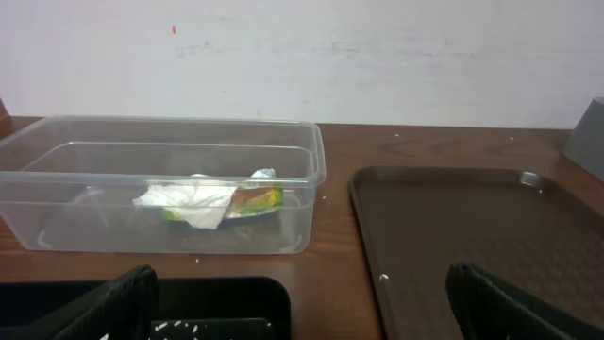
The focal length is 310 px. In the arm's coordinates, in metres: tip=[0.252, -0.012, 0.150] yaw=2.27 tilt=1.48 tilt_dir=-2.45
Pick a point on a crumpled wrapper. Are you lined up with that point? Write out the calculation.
Crumpled wrapper: at (204, 200)
Going straight down, the gripper lands: below the image
Error right in the image: about -0.082 m
Error up in the image: about 0.151 m
Image right, in the arm's axes = (cos(yaw), sin(yaw)) = (cos(2.27), sin(2.27)) = (-0.644, 0.765)
Image up, in the arm's axes = (-sin(yaw), cos(yaw)) = (-0.765, -0.644)
Move = error right * image right + error up * image up = -0.082 * (-0.644, 0.765) + 0.151 * (-0.765, -0.644) = (-0.063, -0.160) m
New position = tip + move = (0.252, -0.012) + (-0.063, -0.160) = (0.189, -0.172) m
Distance to move = sqrt((-0.063)^2 + (-0.160)^2) = 0.172 m
Lined up (within 0.02 m)? 0.172 >= 0.02, so no
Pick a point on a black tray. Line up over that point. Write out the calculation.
Black tray: at (226, 297)
Going straight down, the gripper lands: below the image
Error right in the image: about -0.054 m
Error up in the image: about 0.095 m
Image right, in the arm's axes = (cos(yaw), sin(yaw)) = (cos(2.27), sin(2.27)) = (-0.644, 0.765)
Image up, in the arm's axes = (-sin(yaw), cos(yaw)) = (-0.765, -0.644)
Move = error right * image right + error up * image up = -0.054 * (-0.644, 0.765) + 0.095 * (-0.765, -0.644) = (-0.038, -0.102) m
New position = tip + move = (0.252, -0.012) + (-0.038, -0.102) = (0.214, -0.114) m
Distance to move = sqrt((-0.038)^2 + (-0.102)^2) = 0.109 m
Lined up before moving (within 0.02 m)? 0.109 >= 0.02, so no
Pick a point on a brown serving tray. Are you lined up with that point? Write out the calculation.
Brown serving tray: at (472, 235)
Going straight down, the gripper lands: below the image
Error right in the image: about 0.204 m
Error up in the image: about 0.197 m
Image right, in the arm's axes = (cos(yaw), sin(yaw)) = (cos(2.27), sin(2.27)) = (-0.644, 0.765)
Image up, in the arm's axes = (-sin(yaw), cos(yaw)) = (-0.765, -0.644)
Move = error right * image right + error up * image up = 0.204 * (-0.644, 0.765) + 0.197 * (-0.765, -0.644) = (-0.282, 0.029) m
New position = tip + move = (0.252, -0.012) + (-0.282, 0.029) = (-0.030, 0.017) m
Distance to move = sqrt((-0.282)^2 + 0.029^2) = 0.283 m
Lined up (within 0.02 m)? 0.283 >= 0.02, so no
